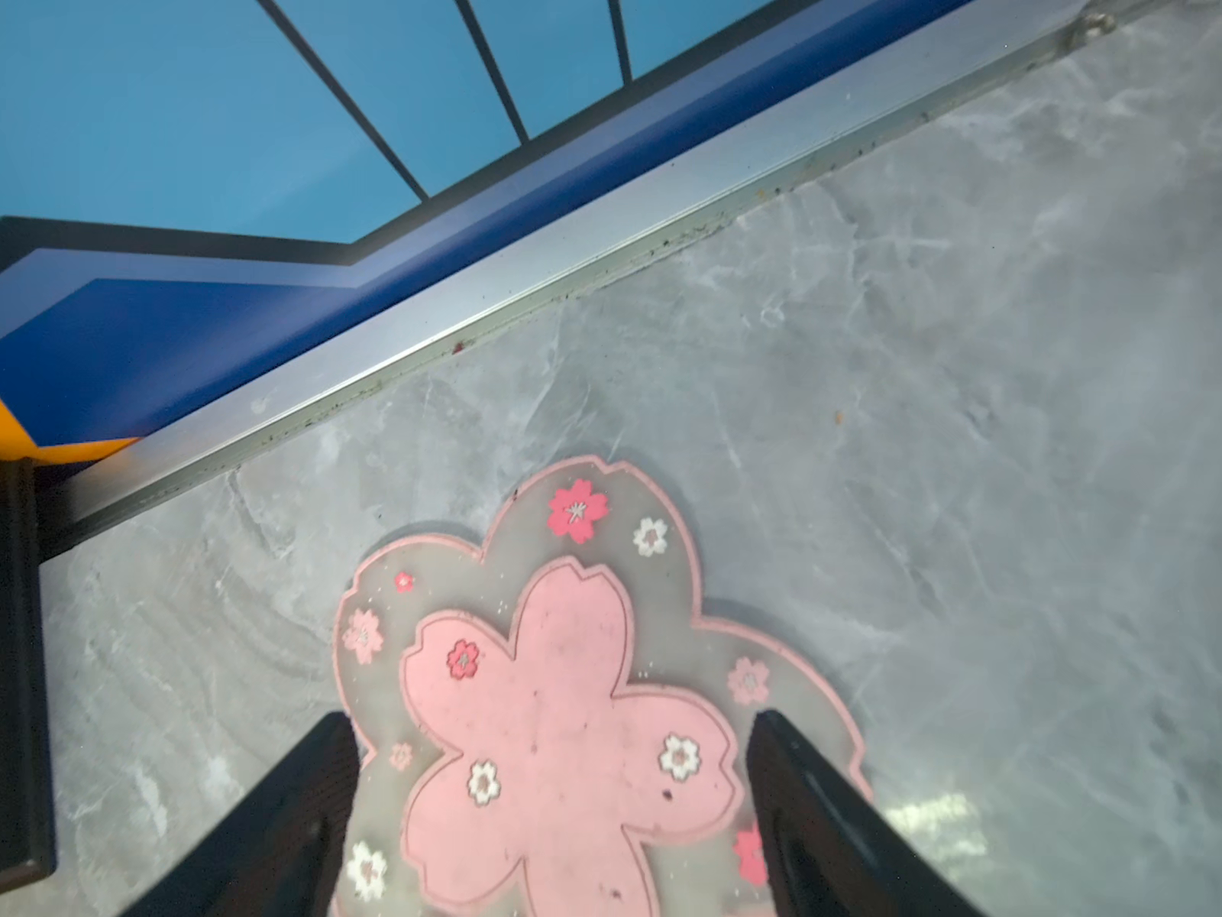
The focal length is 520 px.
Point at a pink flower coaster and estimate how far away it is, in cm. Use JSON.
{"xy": [551, 716], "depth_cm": 14.7}
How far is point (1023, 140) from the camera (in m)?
0.14
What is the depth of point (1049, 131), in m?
0.14
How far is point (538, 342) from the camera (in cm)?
16.8
